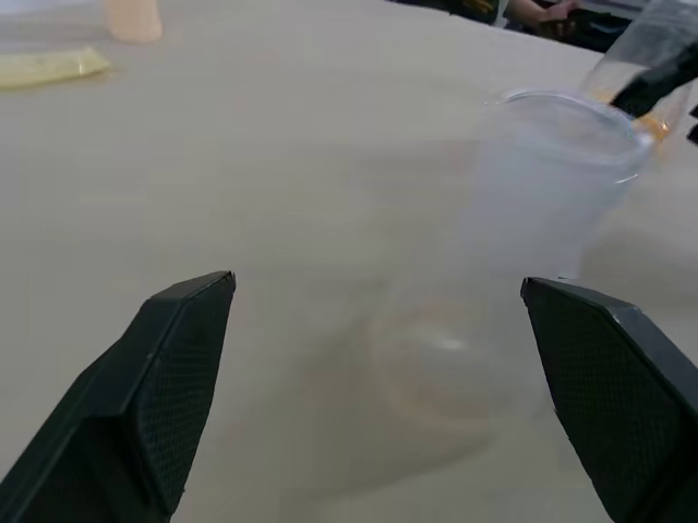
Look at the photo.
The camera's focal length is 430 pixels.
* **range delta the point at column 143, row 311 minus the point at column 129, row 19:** -15.9 inches
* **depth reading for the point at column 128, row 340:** 2.6 inches
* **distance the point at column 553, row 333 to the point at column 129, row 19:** 22.2 inches
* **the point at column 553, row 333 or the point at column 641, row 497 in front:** the point at column 641, row 497
